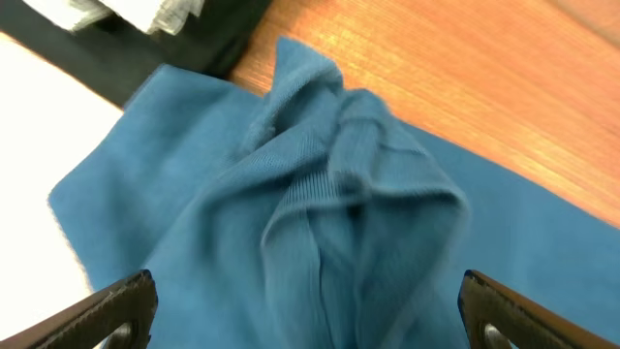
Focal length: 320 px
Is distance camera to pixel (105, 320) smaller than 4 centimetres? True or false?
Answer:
false
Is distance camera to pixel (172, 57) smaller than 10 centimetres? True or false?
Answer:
false
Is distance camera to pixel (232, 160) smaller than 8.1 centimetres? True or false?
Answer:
false
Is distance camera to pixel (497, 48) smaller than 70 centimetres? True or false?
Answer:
true
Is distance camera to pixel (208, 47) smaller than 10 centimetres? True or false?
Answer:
false
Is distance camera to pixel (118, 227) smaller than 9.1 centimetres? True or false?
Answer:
false
